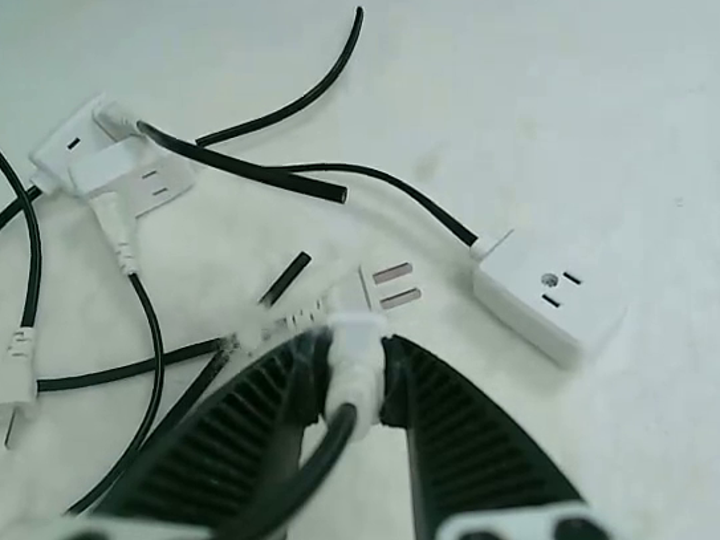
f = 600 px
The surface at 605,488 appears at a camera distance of seven inches.
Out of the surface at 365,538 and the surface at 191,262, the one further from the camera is the surface at 191,262.
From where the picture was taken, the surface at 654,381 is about eight inches away.
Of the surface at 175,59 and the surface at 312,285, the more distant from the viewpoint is the surface at 175,59.
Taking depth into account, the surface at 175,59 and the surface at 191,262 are six inches apart.
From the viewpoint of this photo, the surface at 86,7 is fifteen inches away.
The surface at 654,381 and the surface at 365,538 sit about four inches from each other.
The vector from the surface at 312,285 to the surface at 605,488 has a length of five inches.
